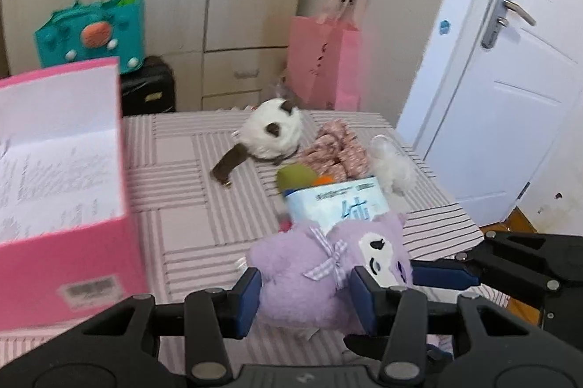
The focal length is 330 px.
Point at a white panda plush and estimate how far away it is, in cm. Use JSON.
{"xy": [271, 132], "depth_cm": 39.1}
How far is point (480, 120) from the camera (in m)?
0.89
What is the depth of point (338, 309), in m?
0.15
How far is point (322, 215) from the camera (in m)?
0.31
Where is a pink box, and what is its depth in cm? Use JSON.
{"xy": [43, 238], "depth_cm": 15.5}
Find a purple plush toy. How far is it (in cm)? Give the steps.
Pixel: (305, 265)
Opposite edges: (325, 235), (336, 329)
Size in the image = sqrt((336 - 325)^2 + (329 - 235)^2) = 95 px
Physical size ≈ 4.9 cm
Distance from the camera = focal length * physical size / size in the image = 330 * 4.9 / 95 = 17.0 cm
